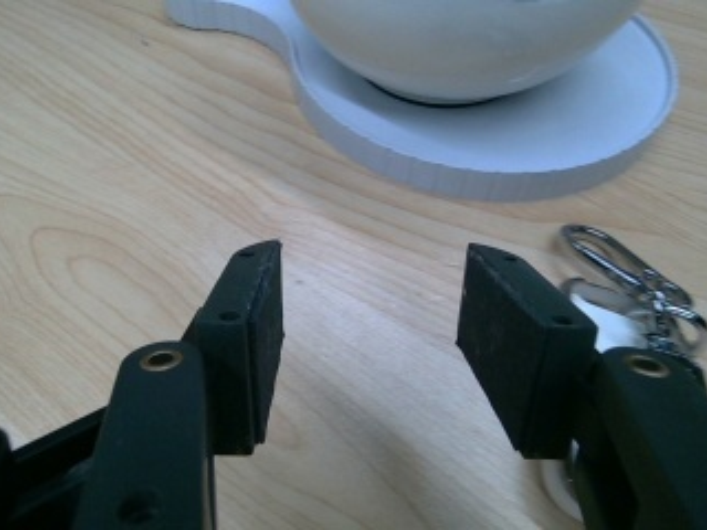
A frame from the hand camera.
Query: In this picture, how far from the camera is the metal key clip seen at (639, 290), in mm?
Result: 157
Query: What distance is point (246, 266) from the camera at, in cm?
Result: 9.3
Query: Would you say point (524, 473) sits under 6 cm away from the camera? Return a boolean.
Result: False
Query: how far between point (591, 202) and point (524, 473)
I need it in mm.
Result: 106
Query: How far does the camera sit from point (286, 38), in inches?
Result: 8.6
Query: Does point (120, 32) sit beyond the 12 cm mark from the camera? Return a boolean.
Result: True
